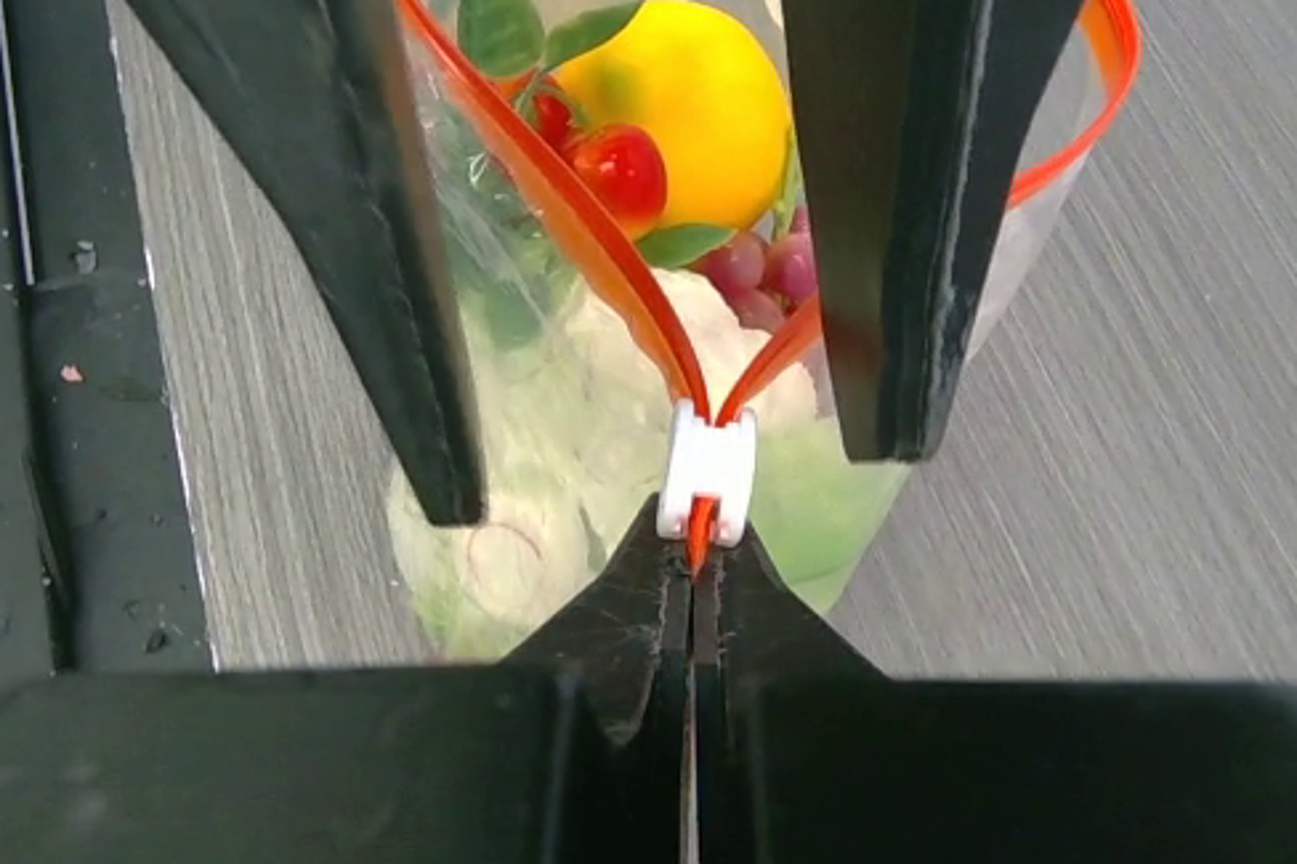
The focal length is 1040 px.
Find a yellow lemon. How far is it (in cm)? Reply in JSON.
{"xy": [687, 75], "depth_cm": 26.5}
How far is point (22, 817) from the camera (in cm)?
3.2
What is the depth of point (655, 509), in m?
0.134
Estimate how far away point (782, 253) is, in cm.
27.6
